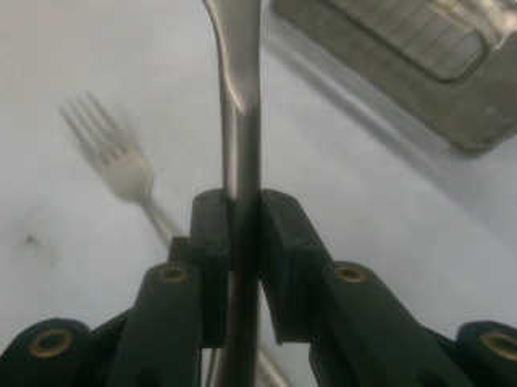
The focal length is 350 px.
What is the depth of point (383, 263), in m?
0.169
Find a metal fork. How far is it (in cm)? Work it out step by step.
Pixel: (107, 149)
Edges: (107, 182), (141, 152)
Size in pixels = √((141 - 107)² + (182 - 152)²) = 45 px
True size ≈ 2.5 cm
Depth = focal length · true size / size in pixels = 350 · 2.5 / 45 = 19.4 cm
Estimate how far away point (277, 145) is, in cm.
19.2
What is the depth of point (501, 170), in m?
0.176
